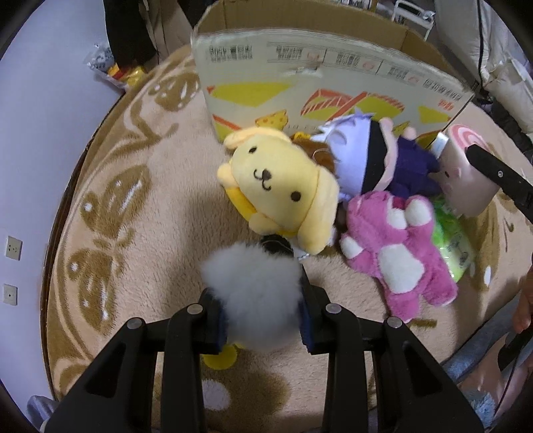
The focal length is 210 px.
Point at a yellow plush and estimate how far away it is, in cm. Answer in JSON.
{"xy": [283, 194], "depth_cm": 12.7}
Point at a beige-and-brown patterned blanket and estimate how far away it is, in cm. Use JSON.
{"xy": [150, 211], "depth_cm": 17.5}
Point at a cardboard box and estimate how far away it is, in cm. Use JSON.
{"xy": [287, 65], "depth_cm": 10.4}
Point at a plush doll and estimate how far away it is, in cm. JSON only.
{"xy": [385, 242], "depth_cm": 12.7}
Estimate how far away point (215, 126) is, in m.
0.164
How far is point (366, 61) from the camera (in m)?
0.092
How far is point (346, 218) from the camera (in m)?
0.146
